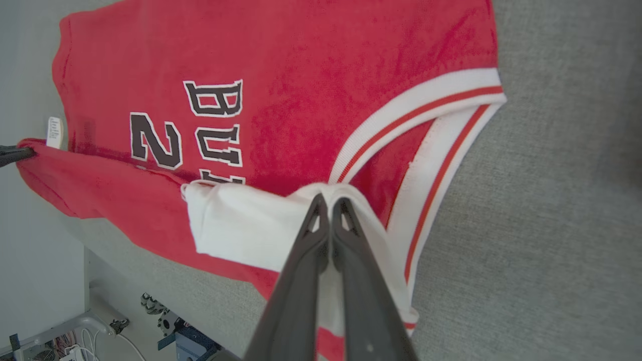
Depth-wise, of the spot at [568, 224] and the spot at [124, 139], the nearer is the spot at [568, 224].
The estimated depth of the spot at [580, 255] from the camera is 12 centimeters.
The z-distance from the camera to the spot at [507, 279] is 13 centimeters.
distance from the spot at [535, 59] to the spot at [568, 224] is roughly 8 centimeters
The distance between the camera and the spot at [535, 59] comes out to 12 centimeters.
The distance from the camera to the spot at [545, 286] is 12 centimeters.
